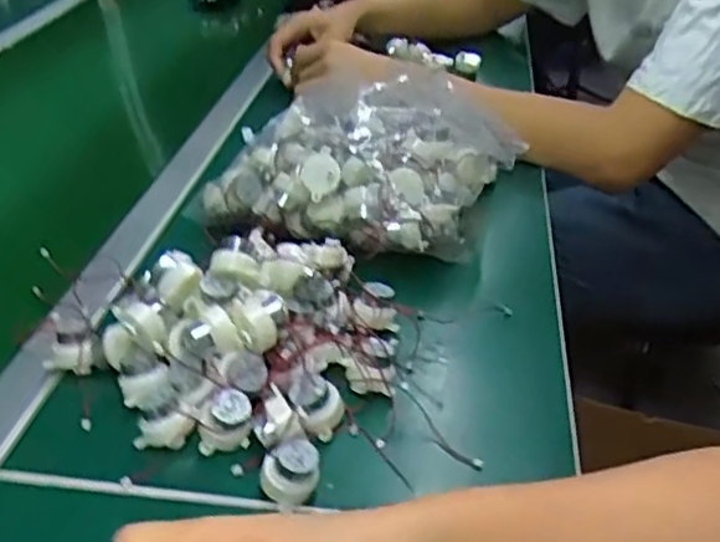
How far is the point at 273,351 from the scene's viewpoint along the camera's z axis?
0.481 metres

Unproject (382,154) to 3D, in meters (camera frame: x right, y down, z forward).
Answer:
(0.019, -0.094, 0.600)

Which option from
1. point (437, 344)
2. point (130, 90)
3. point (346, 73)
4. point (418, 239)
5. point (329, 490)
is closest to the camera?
point (329, 490)

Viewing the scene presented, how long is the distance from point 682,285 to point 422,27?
480 millimetres

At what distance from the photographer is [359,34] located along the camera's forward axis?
39.57 inches

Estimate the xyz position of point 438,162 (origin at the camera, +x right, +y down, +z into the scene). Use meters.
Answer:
(0.065, -0.090, 0.615)

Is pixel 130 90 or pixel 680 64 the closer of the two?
pixel 680 64

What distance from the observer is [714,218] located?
0.899m

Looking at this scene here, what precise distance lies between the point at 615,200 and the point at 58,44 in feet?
3.553

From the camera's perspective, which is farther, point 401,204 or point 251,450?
point 401,204

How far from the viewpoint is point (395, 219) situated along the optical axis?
23.06 inches

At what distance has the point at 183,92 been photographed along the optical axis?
1.454 meters

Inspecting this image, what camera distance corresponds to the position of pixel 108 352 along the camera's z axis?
498 mm

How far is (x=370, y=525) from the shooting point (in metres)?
0.332

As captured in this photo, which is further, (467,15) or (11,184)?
(11,184)

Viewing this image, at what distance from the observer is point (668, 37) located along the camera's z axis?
0.732 metres

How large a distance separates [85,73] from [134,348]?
3.842 ft

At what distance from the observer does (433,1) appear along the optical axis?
0.929 metres

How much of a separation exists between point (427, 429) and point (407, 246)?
172 mm

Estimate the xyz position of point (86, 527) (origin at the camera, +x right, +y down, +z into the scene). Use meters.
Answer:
(-0.153, 0.144, 0.417)

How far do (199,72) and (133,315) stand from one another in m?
0.990

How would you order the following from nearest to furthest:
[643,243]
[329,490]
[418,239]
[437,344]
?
[329,490], [437,344], [418,239], [643,243]

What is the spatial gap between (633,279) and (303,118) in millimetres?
545
